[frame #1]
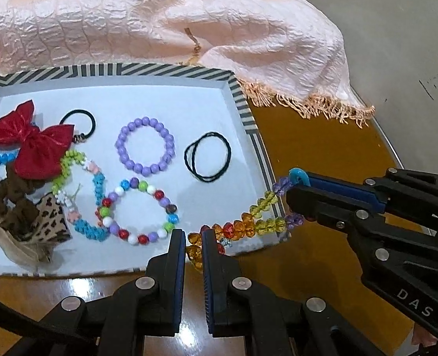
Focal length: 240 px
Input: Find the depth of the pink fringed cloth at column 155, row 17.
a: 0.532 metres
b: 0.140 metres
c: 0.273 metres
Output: c
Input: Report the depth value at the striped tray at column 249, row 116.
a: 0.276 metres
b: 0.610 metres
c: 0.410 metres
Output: a
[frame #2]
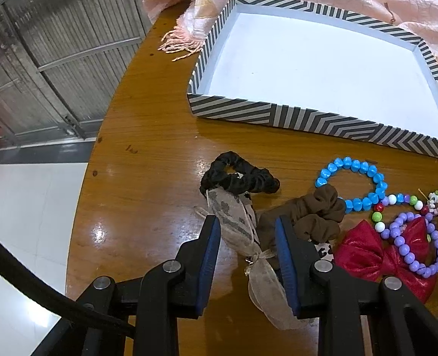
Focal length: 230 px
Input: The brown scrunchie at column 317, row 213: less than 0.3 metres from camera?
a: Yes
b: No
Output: a
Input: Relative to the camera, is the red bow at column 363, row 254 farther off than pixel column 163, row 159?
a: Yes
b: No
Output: b
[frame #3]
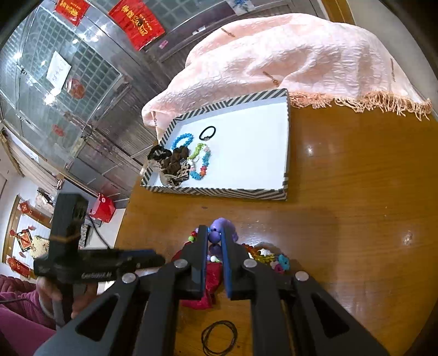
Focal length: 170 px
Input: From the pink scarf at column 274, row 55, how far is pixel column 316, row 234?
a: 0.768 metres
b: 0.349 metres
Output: b
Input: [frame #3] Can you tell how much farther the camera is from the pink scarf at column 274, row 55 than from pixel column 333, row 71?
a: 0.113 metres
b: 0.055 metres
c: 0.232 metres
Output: b
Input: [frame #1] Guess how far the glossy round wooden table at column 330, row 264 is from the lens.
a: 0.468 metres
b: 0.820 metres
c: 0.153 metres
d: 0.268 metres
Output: d
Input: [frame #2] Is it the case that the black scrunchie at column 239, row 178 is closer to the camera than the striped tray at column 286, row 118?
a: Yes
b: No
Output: a
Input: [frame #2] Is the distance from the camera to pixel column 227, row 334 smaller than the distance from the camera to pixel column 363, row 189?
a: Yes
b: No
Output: a
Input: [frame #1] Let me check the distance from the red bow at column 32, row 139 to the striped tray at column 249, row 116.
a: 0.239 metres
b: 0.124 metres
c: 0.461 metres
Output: a
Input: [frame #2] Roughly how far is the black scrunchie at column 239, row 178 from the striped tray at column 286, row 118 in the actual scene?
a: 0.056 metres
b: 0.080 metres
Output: b
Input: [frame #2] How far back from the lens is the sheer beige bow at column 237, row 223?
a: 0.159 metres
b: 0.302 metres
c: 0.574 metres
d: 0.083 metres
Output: a
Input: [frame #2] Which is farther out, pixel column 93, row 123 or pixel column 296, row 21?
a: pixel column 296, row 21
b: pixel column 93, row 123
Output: b
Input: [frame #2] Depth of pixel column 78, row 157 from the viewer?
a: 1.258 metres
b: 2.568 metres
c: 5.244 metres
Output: a
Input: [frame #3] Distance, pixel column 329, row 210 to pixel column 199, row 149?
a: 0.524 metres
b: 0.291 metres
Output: b
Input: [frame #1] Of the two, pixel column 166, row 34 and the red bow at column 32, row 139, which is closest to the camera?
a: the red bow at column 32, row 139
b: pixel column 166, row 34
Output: a
